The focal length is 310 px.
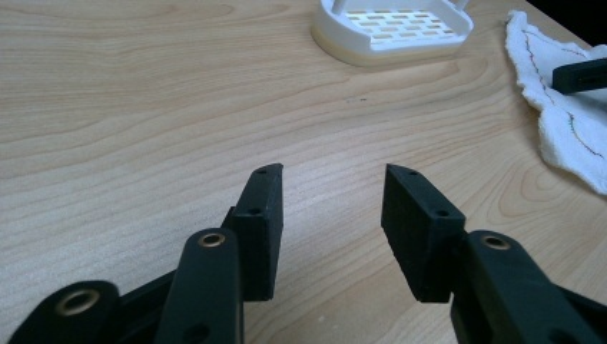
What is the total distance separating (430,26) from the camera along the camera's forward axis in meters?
0.292

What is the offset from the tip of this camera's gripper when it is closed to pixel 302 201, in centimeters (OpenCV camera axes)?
(-1.0, 0.7, 4.1)

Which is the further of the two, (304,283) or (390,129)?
(390,129)

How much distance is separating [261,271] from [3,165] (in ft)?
0.401

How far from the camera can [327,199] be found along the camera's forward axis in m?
0.159

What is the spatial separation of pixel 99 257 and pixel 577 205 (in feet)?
0.934

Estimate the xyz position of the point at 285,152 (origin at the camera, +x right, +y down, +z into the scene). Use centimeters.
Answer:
(-1.0, -1.1, 16.9)

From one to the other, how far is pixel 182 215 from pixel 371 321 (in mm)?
91

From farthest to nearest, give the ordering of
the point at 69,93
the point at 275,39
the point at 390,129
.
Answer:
the point at 275,39 → the point at 390,129 → the point at 69,93

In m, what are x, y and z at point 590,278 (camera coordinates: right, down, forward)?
(0.164, 0.061, 0.177)

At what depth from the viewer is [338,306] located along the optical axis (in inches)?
5.08

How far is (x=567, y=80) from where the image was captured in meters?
0.290

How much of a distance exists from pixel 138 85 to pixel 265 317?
0.447 feet

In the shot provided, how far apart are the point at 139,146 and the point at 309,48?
0.479 feet

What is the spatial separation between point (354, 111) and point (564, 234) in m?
0.153

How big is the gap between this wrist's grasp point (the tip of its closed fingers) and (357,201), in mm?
54

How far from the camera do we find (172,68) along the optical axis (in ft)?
0.599

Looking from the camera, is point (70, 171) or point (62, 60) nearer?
point (70, 171)

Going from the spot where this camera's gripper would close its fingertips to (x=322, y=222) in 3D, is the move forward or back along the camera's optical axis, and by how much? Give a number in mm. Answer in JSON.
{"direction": "forward", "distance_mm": 37}

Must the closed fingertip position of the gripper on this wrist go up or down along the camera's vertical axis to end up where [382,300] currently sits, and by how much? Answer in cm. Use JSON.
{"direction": "down", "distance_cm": 4.9}

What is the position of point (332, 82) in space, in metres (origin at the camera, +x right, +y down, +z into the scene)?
(0.020, -0.063, 0.217)

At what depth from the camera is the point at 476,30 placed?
353 millimetres

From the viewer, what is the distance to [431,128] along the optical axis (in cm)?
21.9

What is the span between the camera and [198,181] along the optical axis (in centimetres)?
14.4

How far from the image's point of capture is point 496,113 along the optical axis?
256 mm

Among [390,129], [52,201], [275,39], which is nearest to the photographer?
[52,201]

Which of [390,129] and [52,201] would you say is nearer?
[52,201]
